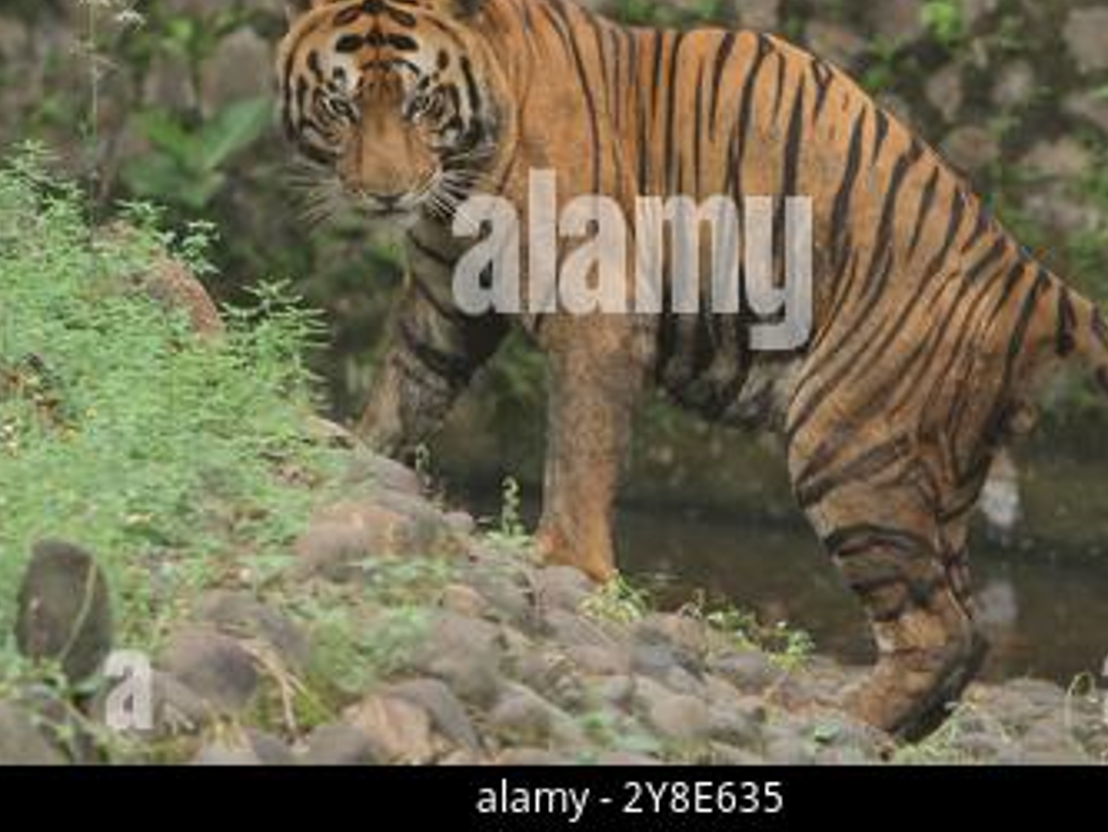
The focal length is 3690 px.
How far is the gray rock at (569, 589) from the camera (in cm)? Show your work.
Endpoints: (534, 588), (598, 588)
True size ≈ 14.6 cm
Apparent size = 598 − 534 = 64 px
Distance = focal length × true size / apparent size = 3690 × 14.6 / 64 = 841.8 cm
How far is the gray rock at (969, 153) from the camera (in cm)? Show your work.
Endpoints: (938, 147), (1000, 147)
True size ≈ 22.0 cm
Apparent size = 1000 − 938 = 62 px
Distance = focal length × true size / apparent size = 3690 × 22.0 / 62 = 1309.4 cm
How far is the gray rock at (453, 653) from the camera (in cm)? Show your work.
Endpoints: (422, 639), (501, 680)
True size ≈ 16.5 cm
Apparent size = √((501 − 422)² + (680 − 639)²) = 89 px
Distance = focal length × true size / apparent size = 3690 × 16.5 / 89 = 684.1 cm
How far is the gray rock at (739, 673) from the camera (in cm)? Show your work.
Endpoints: (715, 656), (771, 684)
True size ≈ 15.3 cm
Apparent size = √((771 − 715)² + (684 − 656)²) = 63 px
Distance = focal length × true size / apparent size = 3690 × 15.3 / 63 = 896.1 cm
